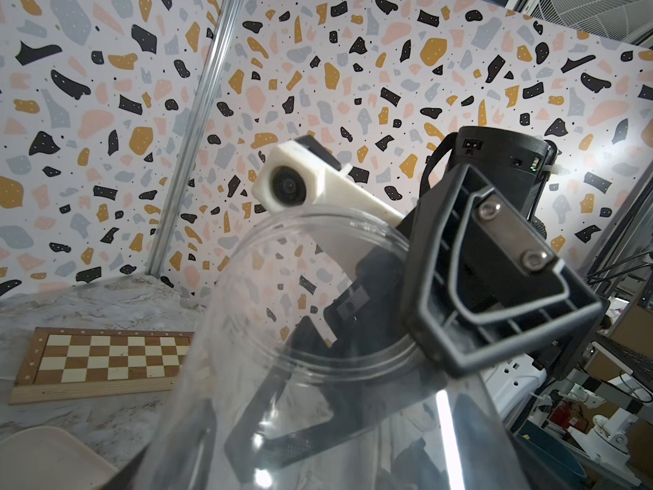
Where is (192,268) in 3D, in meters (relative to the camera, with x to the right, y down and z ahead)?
(-0.391, 0.065, 0.813)

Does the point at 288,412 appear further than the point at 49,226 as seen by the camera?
No

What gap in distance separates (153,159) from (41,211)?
23.5 centimetres

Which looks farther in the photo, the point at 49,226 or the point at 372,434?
the point at 49,226

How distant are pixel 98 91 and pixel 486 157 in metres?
0.670

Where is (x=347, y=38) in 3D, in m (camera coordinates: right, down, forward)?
(0.051, -0.468, 0.683)

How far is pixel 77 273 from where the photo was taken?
0.633m

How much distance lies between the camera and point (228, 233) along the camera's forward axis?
2.563 ft

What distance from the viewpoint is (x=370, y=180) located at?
0.696 m

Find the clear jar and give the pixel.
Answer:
[287, 360]

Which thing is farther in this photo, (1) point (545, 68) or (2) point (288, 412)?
(1) point (545, 68)

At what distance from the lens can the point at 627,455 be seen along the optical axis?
2.722 feet

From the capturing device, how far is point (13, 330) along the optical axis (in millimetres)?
459

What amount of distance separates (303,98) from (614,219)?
2.511 ft

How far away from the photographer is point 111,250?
2.245 feet

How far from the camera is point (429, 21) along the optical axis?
2.109 feet

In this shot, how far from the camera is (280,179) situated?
0.151 m

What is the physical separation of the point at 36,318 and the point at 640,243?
3.807 ft
